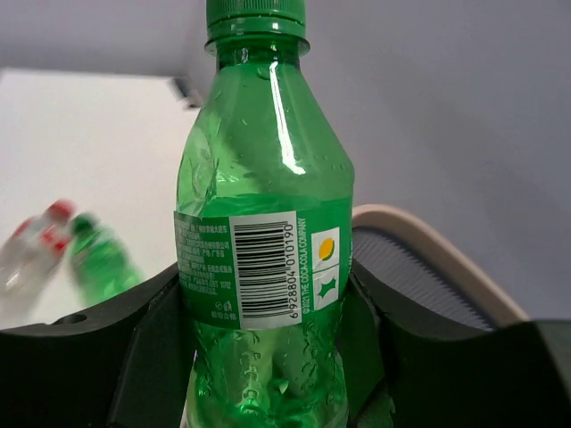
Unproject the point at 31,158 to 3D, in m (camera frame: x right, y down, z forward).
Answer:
(-0.402, -0.097, 0.547)

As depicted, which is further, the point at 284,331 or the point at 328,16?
the point at 328,16

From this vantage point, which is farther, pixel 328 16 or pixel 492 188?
pixel 328 16

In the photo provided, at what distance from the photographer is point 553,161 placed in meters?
0.381

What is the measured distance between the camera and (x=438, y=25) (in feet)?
1.455

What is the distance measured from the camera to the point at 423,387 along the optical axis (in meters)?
0.057

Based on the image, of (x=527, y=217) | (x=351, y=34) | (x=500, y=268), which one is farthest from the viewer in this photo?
(x=351, y=34)

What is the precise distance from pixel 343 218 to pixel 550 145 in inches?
15.62

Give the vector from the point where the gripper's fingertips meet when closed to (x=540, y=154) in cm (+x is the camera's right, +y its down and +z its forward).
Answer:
(29.3, -8.9, 23.9)

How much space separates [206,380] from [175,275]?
0.034m

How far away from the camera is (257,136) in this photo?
0.097 meters

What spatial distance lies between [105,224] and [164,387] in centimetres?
50.3

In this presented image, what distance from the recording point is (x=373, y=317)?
82 mm

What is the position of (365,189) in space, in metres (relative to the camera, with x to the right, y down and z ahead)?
(0.130, -0.049, 0.573)

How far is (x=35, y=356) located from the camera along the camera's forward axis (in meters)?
0.048

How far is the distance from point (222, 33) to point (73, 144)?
612mm

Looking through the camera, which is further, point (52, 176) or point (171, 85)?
point (171, 85)

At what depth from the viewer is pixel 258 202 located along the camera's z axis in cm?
9.1

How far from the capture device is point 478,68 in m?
0.418

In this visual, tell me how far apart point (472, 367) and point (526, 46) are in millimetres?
464

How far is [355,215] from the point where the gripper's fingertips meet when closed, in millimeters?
171

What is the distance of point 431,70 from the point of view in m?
0.460

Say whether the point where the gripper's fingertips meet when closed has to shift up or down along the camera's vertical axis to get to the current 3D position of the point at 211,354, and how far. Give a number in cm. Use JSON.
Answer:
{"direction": "down", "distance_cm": 2.4}

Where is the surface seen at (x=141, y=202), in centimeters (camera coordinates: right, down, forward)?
(-24.3, -2.8, 58.7)

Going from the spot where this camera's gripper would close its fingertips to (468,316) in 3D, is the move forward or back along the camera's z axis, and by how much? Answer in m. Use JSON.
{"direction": "forward", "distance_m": 0.222}

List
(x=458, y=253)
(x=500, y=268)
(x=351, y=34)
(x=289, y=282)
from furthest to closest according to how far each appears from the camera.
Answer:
(x=351, y=34), (x=500, y=268), (x=458, y=253), (x=289, y=282)
